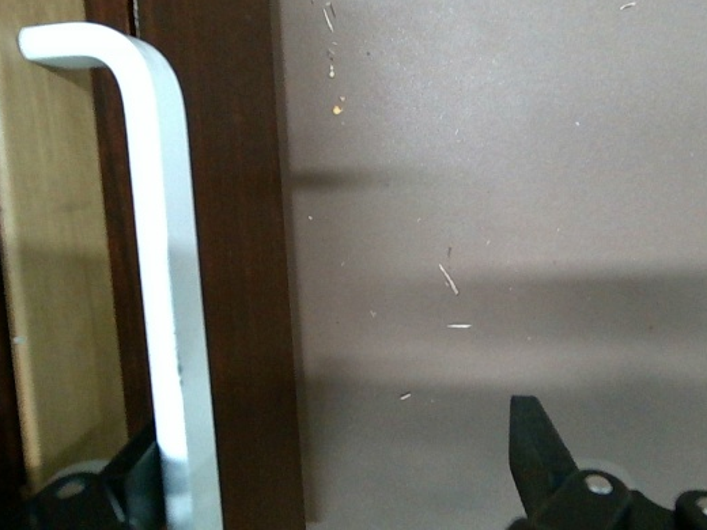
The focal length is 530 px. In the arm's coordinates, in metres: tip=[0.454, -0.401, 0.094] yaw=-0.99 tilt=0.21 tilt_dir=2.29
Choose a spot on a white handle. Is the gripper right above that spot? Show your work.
White handle: pixel (157, 128)
Going straight down, the gripper lands at: (411, 310)
Gap right in the image ≈ -0.031 m
Gap up in the image ≈ 0.086 m
Image right, in the arm's axes = (cos(yaw), sin(yaw)) = (cos(-0.99), sin(-0.99)) = (0.549, -0.836)
Image up, in the arm's axes = (-sin(yaw), cos(yaw)) = (0.836, 0.549)
Move = gap right × image right + gap up × image up = -0.031 × (0.549, -0.836) + 0.086 × (0.836, 0.549) = (0.055, 0.073) m
Target = tip + move = (0.454, -0.401) + (0.055, 0.073) = (0.509, -0.328) m
Length of the move = √(0.055² + 0.073²) = 0.091 m
Lined up (within 0.02 m)? 0.091 ≥ 0.02, so no
